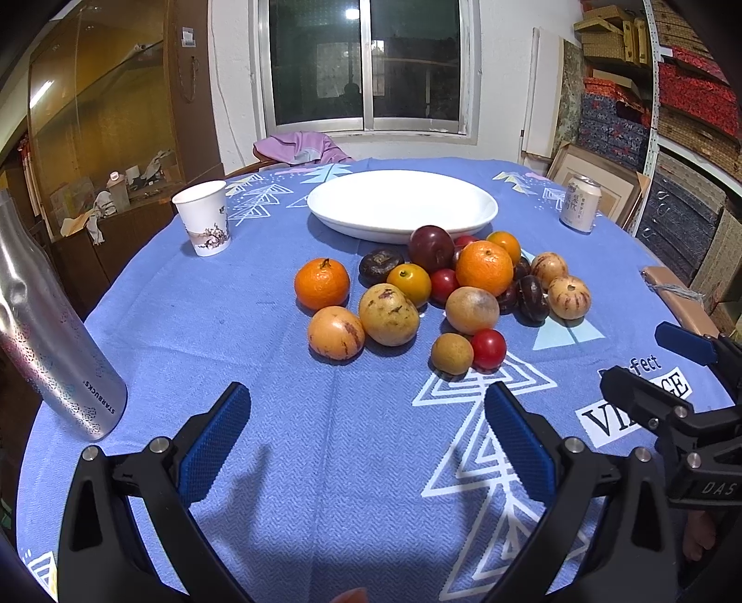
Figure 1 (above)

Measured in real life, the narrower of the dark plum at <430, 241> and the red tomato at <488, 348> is the red tomato.
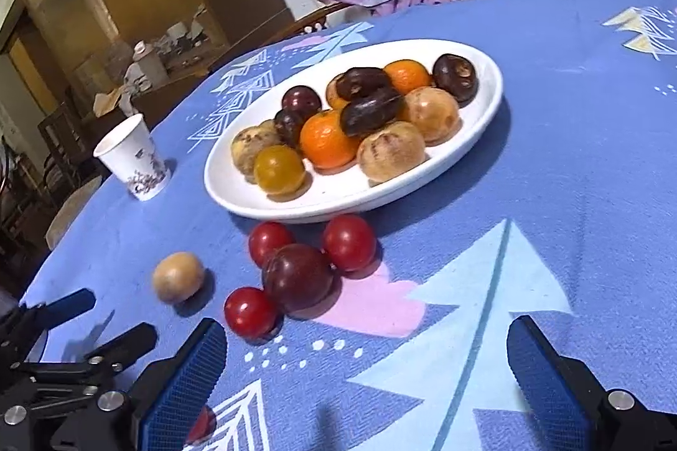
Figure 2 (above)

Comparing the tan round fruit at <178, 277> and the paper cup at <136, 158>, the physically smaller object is the tan round fruit.
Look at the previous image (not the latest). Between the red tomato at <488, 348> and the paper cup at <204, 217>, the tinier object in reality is the red tomato.
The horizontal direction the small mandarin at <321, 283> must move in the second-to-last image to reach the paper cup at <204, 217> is left.
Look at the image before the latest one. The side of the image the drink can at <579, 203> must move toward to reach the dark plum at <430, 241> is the left.
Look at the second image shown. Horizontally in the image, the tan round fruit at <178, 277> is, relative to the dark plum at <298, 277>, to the left.
